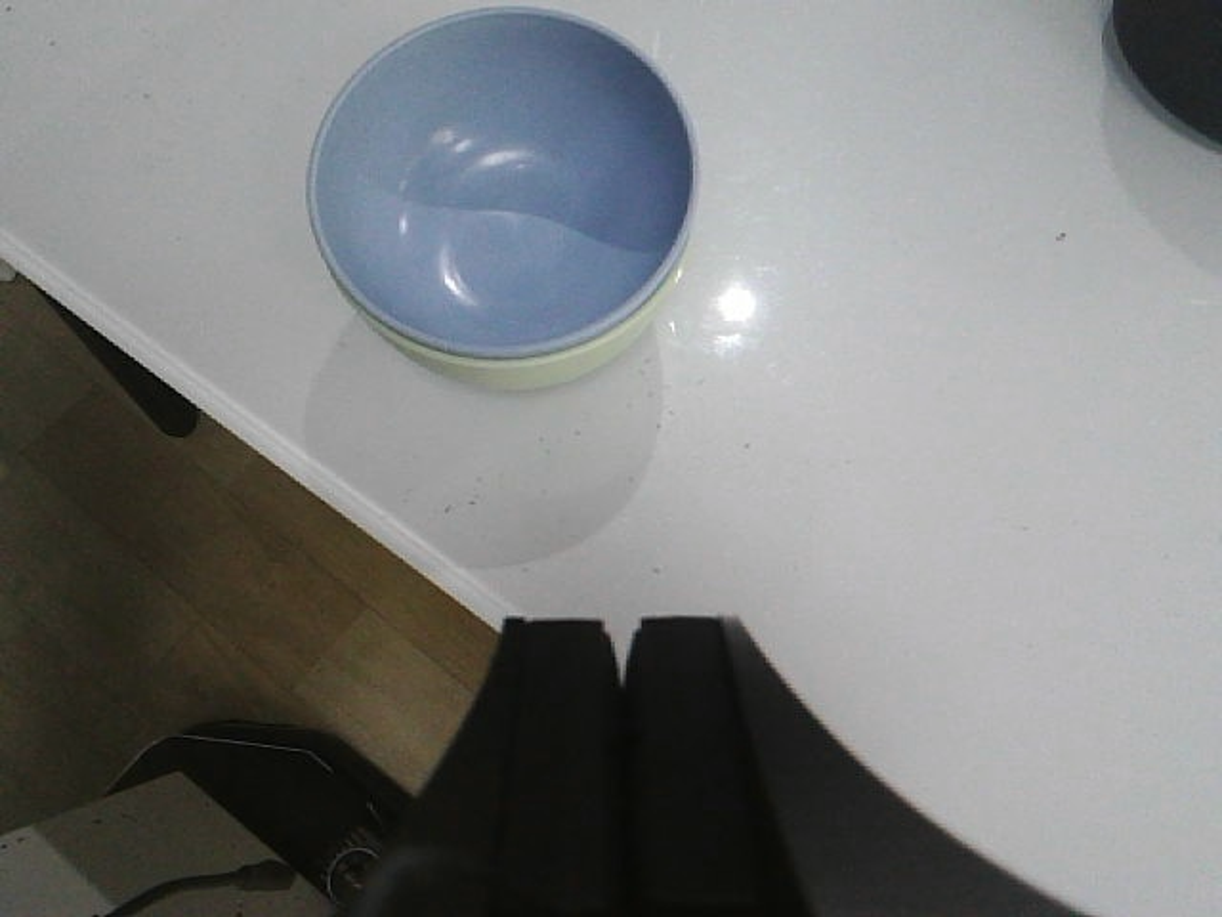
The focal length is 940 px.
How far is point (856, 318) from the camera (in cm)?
38.8
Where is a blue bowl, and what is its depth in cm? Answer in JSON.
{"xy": [503, 167], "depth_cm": 38.5}
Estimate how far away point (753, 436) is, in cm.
36.6
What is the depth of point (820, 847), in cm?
7.4
